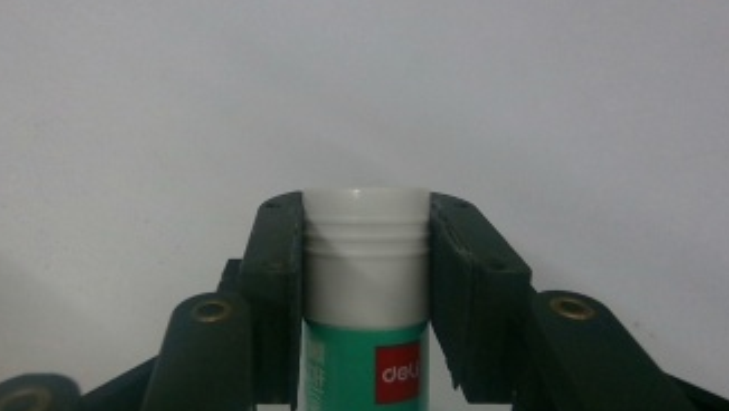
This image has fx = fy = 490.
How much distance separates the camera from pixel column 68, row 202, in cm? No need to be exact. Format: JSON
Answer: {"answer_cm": 17}
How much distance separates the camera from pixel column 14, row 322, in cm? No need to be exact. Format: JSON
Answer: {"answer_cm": 16}
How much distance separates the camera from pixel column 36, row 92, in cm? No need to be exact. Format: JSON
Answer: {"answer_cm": 19}
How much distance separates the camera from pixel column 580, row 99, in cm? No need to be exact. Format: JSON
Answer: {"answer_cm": 21}
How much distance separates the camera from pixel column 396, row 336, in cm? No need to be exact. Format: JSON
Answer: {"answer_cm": 9}
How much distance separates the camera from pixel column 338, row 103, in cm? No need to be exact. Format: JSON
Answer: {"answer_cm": 20}
